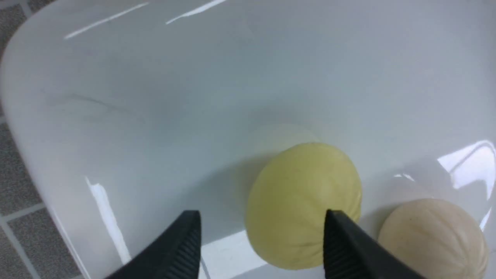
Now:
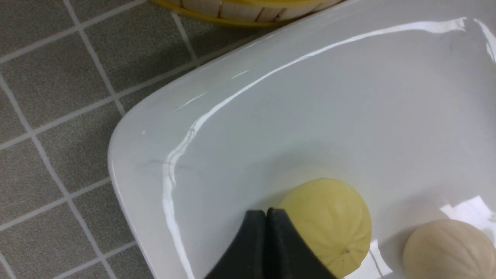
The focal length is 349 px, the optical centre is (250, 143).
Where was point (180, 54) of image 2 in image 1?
out of view
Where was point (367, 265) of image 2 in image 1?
hidden
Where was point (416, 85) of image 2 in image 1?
[426, 32]
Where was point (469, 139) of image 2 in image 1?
[472, 107]
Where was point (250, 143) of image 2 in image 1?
[211, 87]
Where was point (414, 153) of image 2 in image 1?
[409, 118]
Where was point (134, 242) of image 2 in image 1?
[45, 205]
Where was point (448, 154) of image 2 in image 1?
[447, 123]
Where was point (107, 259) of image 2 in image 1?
[6, 224]
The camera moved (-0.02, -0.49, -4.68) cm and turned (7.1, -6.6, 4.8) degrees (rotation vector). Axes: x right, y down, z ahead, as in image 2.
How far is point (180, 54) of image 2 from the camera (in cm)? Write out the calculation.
In image 1: out of view, so can't triangulate
Depth ≈ 19.3 cm
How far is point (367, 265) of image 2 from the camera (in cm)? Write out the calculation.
In image 1: hidden, so can't triangulate
Depth ≈ 21.4 cm
